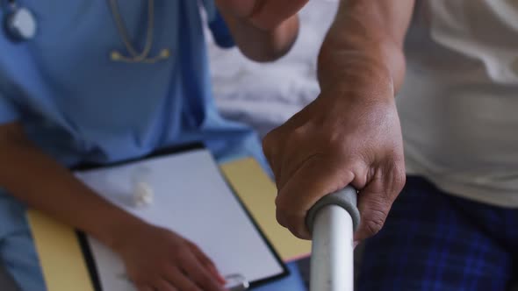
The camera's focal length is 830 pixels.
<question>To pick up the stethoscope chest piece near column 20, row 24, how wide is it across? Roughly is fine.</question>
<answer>4 cm</answer>
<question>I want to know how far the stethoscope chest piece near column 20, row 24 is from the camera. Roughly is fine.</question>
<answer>115 cm</answer>
